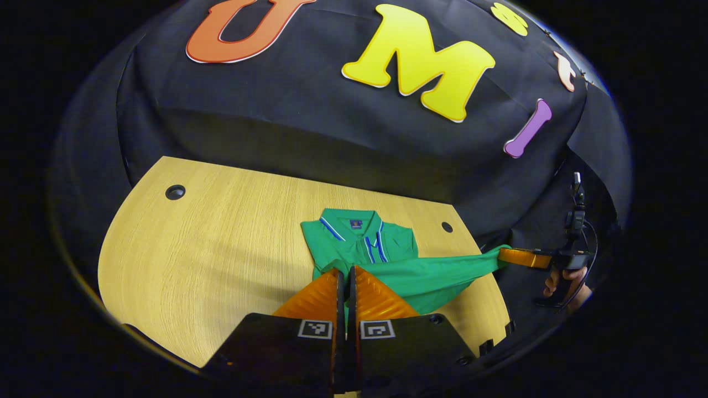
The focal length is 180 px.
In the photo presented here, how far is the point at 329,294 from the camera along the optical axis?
106mm

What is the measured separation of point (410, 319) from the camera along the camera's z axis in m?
0.07

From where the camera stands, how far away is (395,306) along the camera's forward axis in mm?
90

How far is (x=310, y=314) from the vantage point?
8.3 centimetres

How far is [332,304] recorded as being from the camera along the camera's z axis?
94 millimetres
